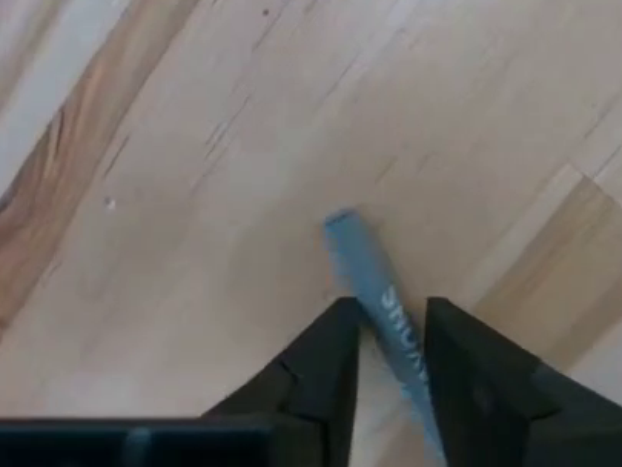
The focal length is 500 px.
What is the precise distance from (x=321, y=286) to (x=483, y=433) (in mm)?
45

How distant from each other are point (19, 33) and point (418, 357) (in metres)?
0.10

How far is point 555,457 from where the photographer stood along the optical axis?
5.0cm

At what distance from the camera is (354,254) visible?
9.9cm

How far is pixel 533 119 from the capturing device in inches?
3.80

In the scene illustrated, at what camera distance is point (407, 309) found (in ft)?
0.34

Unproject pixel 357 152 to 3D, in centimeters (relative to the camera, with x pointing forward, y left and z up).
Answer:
(9.9, -0.9, 1.6)

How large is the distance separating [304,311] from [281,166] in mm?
30

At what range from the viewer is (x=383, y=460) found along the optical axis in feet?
0.36

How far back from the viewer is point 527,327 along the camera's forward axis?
0.10m

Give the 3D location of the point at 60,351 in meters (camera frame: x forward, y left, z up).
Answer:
(0.108, 0.052, -0.025)

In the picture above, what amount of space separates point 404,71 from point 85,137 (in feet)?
0.21

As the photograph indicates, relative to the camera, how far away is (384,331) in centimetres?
10.0

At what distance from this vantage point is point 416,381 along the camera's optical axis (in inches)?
4.00

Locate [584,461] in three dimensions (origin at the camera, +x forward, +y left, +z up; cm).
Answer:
(4.5, -2.6, -2.2)

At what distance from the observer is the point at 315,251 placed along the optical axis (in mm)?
103

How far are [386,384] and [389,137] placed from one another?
0.172ft

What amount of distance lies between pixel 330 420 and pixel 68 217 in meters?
0.07
